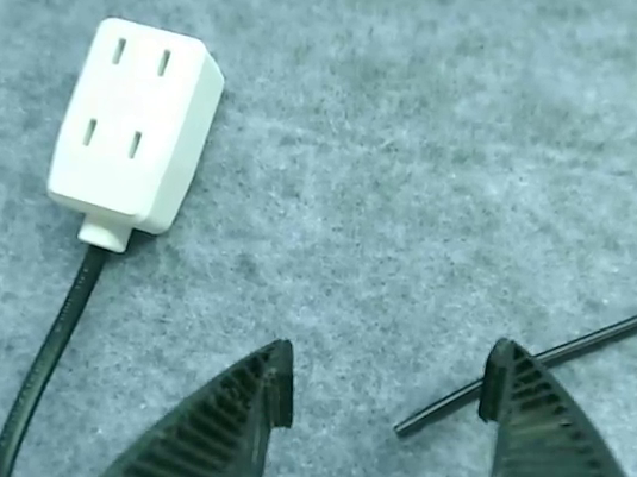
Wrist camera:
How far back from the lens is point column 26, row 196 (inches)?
5.8

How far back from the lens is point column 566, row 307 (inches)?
5.1

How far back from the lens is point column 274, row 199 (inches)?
5.5

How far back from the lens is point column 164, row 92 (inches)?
5.3

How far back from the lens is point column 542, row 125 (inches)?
5.4

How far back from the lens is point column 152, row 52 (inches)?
5.4

